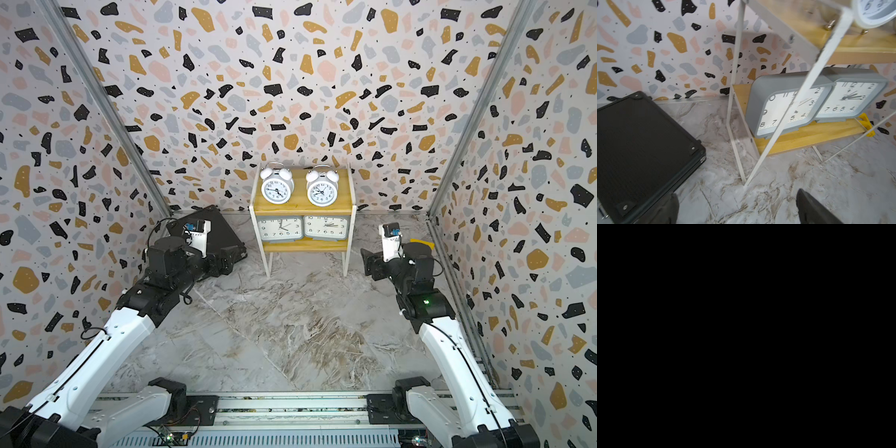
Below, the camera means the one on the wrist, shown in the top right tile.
Which way, and how far, should the hand shift sideways to be centered on the black flat case at [628, 154] (meters)? The sideways correction needed to align the end effector with the black flat case at [628, 154] is 0.245 m left.
Along the approach axis only, how far from the fingertips to the black flat case at [628, 154] (meters)? The black flat case at [628, 154] lies ahead of the gripper tips, along the gripper axis, by 0.175 m.
